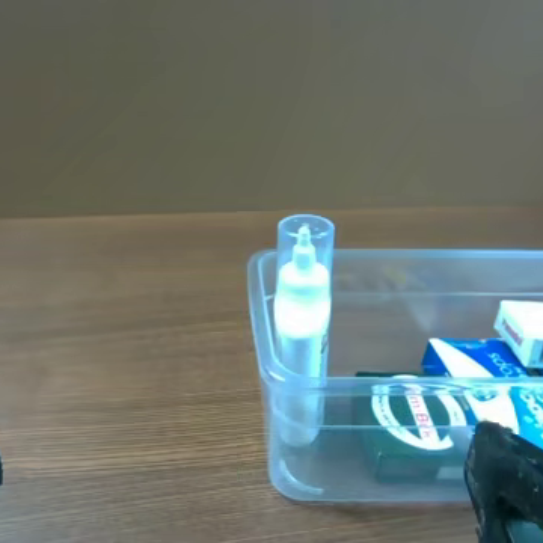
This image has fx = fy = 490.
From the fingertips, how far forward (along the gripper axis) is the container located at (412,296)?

The gripper's remaining advance to be level with the container is 22 cm.

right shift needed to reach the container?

Yes.

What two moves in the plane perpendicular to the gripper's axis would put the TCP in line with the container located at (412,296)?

The alignment correction needed for the container located at (412,296) in the gripper's own frame is 12 cm right and 9 cm down.

